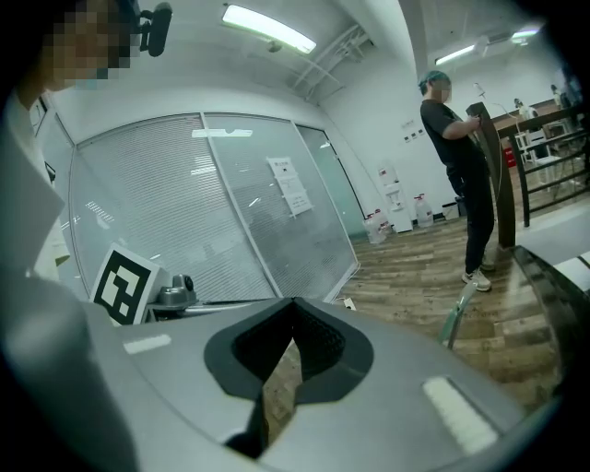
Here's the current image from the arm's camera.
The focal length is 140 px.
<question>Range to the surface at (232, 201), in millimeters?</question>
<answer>1059 millimeters, roughly.</answer>
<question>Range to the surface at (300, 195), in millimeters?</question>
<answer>1545 millimeters, roughly.</answer>
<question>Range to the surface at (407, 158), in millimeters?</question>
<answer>1844 millimeters, roughly.</answer>
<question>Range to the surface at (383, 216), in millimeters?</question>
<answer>2440 millimeters, roughly.</answer>
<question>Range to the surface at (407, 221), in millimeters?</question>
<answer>2067 millimeters, roughly.</answer>
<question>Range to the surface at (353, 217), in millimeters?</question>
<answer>2678 millimeters, roughly.</answer>
